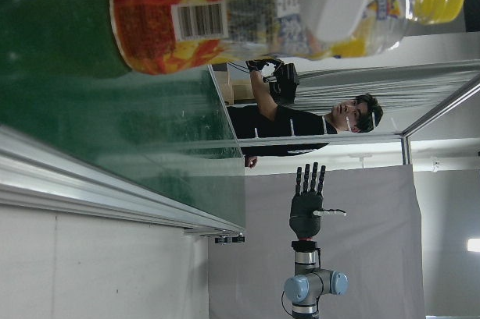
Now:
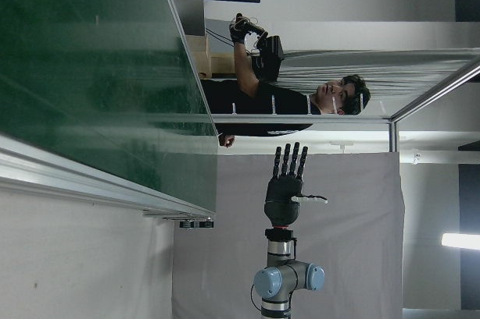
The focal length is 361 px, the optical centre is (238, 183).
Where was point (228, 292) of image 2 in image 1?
[260, 301]
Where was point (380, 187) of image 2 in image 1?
[396, 198]
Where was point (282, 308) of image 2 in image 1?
[311, 311]
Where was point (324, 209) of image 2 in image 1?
[345, 221]
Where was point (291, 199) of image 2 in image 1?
[314, 213]
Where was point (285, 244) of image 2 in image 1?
[310, 254]
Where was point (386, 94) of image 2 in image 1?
[401, 106]
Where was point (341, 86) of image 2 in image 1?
[354, 105]
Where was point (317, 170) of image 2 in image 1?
[336, 185]
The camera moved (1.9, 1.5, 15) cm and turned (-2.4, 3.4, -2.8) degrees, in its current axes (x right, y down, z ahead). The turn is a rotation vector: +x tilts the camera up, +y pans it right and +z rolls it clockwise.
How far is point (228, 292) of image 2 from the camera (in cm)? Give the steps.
Same point in image 1: (260, 301)
Lens distortion: small
Without the rotation = (260, 301) rotated by (2.4, -3.4, 2.8) degrees = (233, 285)
Parallax in y = 285 - 292 = -7 px, too small to triangulate
Depth by eye ≈ 147.4 cm
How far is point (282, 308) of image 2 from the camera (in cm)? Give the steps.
Same point in image 1: (311, 311)
Lens distortion: small
Without the rotation = (311, 311) rotated by (2.4, -3.4, 2.8) degrees = (282, 296)
Parallax in y = 296 - 308 = -12 px
Pixels from centre = 296 - 183 = 113 px
Depth = (focal length × move down - pixels from centre × move ahead) / parallax = (361 × 1.5 - 113 × 15) / (-12) = (541.5 - 1695) / (-12) = -1153.5 / (-12) = 96.1 cm
